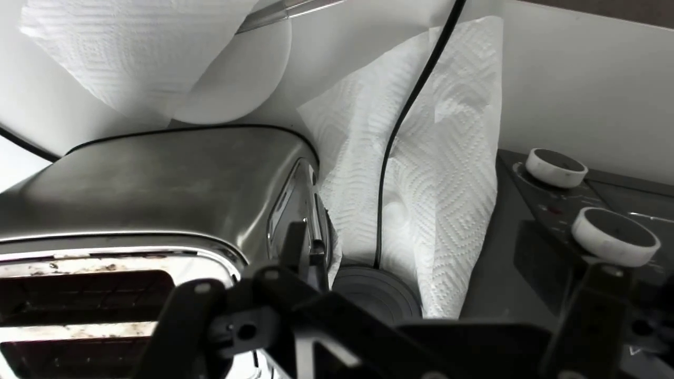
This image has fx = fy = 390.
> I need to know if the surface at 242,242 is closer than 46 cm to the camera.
Yes.
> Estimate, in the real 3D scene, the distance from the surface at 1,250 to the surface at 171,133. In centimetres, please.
16.8 cm.
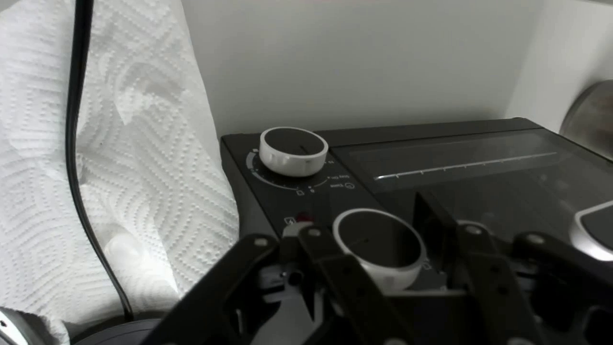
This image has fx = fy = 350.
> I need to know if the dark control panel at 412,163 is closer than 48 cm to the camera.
Yes.
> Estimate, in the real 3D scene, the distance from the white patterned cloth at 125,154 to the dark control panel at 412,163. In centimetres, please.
21.4 cm.
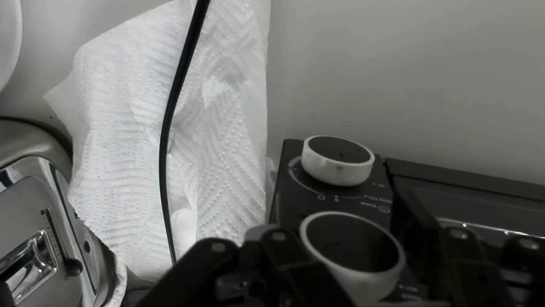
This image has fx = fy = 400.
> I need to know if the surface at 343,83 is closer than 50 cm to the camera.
Yes.
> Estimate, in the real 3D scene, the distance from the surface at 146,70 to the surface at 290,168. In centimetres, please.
13.2 cm.
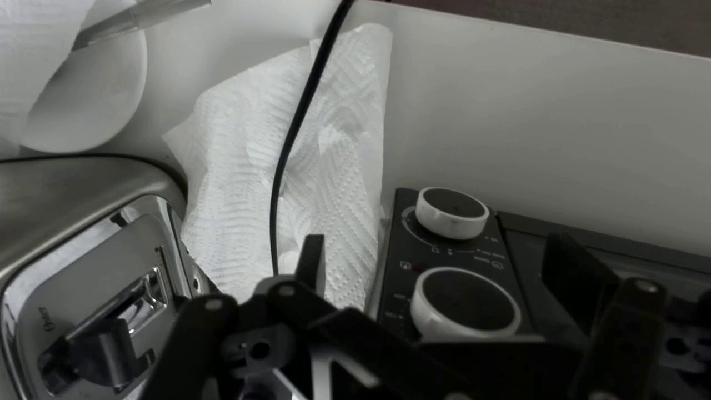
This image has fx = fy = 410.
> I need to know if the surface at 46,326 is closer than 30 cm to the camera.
Yes.
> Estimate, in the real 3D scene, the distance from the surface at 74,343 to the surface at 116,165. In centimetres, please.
14.0 cm.
